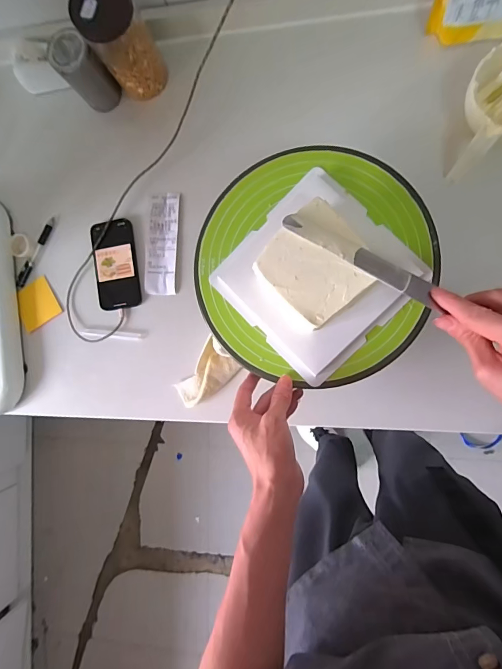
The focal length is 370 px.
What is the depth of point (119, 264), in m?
0.620
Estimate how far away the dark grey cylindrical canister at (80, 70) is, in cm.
58.4
